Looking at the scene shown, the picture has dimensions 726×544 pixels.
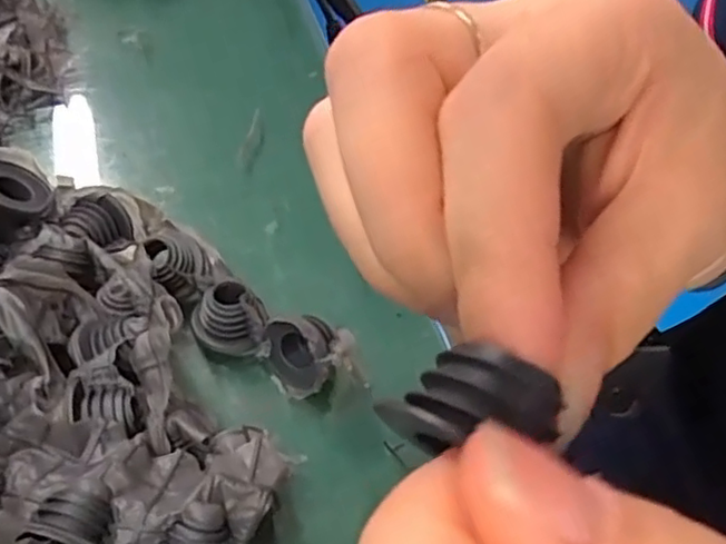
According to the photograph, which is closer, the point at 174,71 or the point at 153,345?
the point at 153,345

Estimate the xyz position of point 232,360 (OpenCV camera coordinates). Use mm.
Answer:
(-48, 33, 260)

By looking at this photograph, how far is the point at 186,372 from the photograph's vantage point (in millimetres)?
257

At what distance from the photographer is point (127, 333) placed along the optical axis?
0.223 meters

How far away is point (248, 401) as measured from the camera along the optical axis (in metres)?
0.252

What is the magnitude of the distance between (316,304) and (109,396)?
0.091 metres

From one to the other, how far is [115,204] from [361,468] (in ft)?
0.452

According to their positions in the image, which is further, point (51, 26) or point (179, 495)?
point (51, 26)

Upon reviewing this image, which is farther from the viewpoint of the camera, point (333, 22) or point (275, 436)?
point (333, 22)

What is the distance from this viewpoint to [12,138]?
329 millimetres

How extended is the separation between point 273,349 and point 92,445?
2.74 inches

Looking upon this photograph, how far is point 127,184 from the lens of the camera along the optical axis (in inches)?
12.38

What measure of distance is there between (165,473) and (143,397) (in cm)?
2.8

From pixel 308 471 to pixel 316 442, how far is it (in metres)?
0.011

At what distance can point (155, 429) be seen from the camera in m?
0.214

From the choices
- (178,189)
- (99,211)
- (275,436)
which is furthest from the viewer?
(178,189)

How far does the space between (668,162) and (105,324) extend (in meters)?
0.179

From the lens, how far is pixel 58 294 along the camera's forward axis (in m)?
0.238

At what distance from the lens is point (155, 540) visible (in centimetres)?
18.5

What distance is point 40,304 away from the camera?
0.230 metres

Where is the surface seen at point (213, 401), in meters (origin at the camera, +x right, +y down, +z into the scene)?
(-0.054, 0.046, 0.252)

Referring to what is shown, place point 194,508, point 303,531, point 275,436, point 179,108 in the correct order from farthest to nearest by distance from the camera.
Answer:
point 179,108 > point 275,436 > point 303,531 > point 194,508

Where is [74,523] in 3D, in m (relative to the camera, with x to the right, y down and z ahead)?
(-0.074, 0.065, 0.179)
